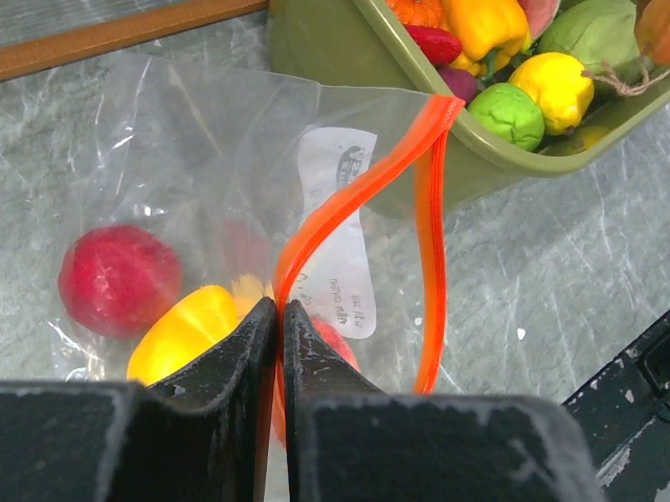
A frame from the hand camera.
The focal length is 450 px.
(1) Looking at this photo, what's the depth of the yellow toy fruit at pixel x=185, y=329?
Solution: around 26.6 cm
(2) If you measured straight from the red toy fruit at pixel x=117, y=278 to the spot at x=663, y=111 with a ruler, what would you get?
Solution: around 65.7 cm
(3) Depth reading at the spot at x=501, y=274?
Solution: around 44.2 cm
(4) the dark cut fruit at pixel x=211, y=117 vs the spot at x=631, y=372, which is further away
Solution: no dark cut fruit visible
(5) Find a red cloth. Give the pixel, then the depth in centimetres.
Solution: red cloth not visible
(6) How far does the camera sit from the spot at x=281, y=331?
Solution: around 12.2 cm
